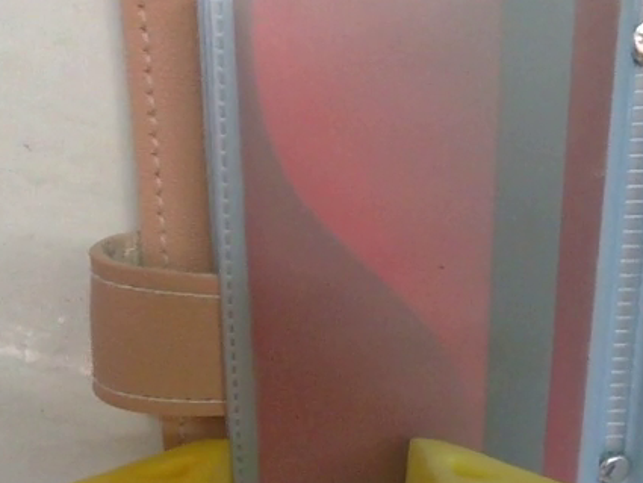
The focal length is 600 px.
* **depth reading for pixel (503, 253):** 9 centimeters
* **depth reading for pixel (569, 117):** 9 centimeters
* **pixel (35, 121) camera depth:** 9 centimeters
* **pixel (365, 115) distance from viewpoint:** 8 centimeters
